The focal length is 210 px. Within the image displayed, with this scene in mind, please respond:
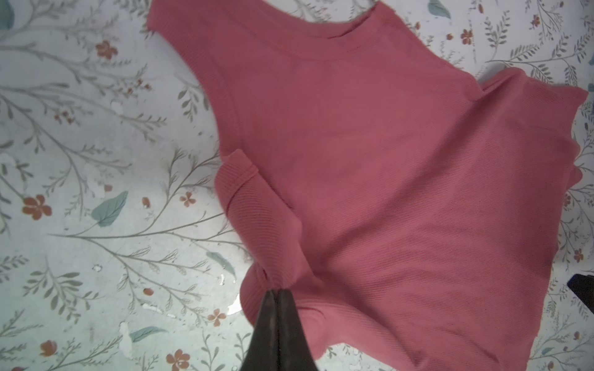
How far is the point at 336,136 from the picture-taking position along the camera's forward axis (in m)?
0.201

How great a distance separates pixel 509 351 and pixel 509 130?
0.247 metres

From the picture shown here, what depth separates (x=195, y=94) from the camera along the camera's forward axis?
0.585 ft

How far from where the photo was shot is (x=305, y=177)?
0.196 m

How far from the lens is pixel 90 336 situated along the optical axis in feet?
0.553

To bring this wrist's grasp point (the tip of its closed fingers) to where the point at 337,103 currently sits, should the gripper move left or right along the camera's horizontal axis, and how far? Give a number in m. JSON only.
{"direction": "right", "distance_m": 0.056}

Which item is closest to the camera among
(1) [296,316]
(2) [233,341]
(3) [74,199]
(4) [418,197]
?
(1) [296,316]

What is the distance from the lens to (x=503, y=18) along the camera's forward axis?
241 millimetres

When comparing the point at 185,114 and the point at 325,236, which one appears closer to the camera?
the point at 185,114

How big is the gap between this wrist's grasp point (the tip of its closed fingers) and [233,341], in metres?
0.135

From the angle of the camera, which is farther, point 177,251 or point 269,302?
point 177,251

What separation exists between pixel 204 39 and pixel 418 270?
0.973ft

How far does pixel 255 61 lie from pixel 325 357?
0.275m

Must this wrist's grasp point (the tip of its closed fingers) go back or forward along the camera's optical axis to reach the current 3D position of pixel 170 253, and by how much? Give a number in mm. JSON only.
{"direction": "forward", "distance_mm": 84}

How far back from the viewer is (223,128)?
0.181m

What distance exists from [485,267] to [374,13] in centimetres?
28.9

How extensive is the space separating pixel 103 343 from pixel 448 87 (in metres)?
0.398

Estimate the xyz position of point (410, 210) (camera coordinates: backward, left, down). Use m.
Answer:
(-0.213, -0.135, 0.025)

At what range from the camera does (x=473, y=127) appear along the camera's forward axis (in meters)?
0.221

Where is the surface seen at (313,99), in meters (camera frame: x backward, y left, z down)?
(-0.196, -0.032, -0.075)

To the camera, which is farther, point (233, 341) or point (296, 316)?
point (233, 341)

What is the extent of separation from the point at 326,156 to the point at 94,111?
0.196 meters

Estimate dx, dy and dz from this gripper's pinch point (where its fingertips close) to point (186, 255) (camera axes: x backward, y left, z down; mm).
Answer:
(-87, 80, 8)

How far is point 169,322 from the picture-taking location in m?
0.180

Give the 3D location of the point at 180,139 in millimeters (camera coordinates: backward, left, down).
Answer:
(-177, 85, -35)

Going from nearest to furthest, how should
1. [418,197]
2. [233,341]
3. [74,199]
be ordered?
[74,199]
[233,341]
[418,197]

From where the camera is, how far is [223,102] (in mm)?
181
